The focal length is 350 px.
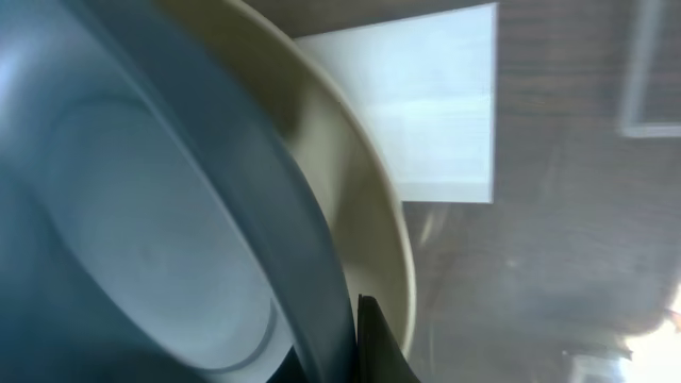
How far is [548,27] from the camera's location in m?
0.111

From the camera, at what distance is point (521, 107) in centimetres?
12.3

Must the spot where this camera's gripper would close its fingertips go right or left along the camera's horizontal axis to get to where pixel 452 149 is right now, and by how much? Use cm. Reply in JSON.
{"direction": "right", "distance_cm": 4.6}

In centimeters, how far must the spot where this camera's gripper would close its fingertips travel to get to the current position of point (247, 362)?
6.4

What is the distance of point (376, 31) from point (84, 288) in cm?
16.4

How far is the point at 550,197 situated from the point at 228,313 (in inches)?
5.17

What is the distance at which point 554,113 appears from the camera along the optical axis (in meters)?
0.120

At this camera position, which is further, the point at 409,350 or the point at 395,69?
the point at 409,350

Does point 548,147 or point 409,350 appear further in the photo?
point 409,350

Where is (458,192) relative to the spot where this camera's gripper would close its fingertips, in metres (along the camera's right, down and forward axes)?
(0.050, -0.034, 0.048)

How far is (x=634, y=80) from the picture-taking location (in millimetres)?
109

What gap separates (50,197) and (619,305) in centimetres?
23.7

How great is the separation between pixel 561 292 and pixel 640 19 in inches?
4.02

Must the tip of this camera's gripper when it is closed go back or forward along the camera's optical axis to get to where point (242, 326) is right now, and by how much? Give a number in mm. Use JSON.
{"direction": "forward", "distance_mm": 38}

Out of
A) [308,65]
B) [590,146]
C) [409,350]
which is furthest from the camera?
[409,350]

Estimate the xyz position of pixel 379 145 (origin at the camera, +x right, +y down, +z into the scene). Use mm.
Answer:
(18, -19, 147)

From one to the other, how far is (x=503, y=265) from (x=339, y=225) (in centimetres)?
7.4

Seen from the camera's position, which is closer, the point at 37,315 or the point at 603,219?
the point at 603,219

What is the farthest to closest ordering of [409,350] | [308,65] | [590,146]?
[409,350]
[308,65]
[590,146]

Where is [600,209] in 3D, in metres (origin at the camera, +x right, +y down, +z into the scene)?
(0.097, 0.007, 0.126)

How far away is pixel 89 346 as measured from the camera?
149 millimetres

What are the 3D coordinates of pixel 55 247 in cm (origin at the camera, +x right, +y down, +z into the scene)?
(-12.3, 2.5, 14.9)

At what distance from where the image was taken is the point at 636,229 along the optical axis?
0.407 ft

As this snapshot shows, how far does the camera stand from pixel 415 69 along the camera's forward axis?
0.429ft

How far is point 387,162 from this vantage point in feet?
0.487

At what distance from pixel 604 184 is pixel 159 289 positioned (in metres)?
0.175

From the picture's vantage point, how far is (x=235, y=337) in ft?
0.444
